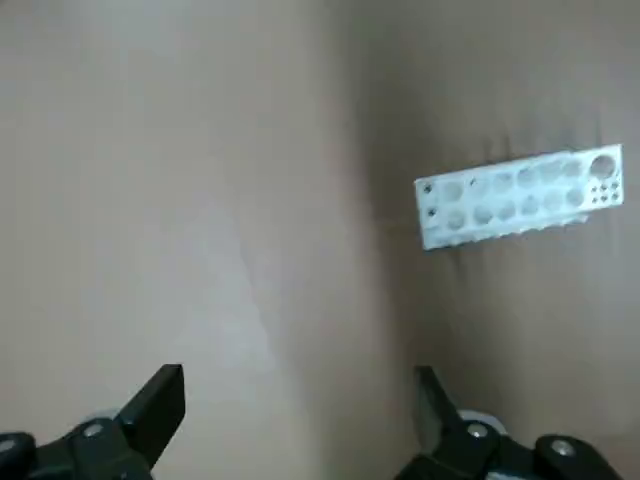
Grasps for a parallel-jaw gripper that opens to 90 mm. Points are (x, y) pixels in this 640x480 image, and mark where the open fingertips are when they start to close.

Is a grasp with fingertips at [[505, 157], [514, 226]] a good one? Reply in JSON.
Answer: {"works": true}

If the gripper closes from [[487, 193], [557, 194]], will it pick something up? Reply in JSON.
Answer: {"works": false, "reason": "too_narrow"}

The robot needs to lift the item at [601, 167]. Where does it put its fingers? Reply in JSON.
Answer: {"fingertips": [[515, 154], [522, 226]]}

